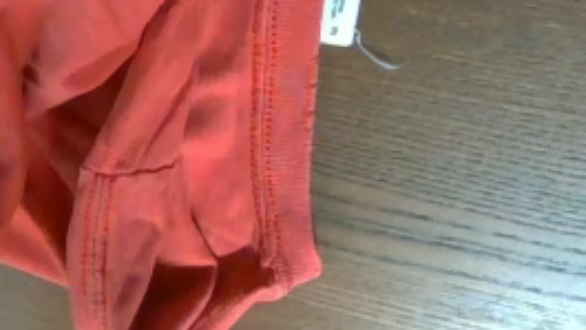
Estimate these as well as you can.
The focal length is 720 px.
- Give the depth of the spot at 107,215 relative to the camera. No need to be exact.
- approximately 241 mm
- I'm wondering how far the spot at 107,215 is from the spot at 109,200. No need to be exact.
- approximately 6 mm
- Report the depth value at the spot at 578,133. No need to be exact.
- approximately 259 mm
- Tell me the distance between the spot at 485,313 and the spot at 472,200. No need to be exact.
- approximately 47 mm
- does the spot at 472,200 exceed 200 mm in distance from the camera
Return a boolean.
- true
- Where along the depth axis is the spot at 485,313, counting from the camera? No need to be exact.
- approximately 292 mm
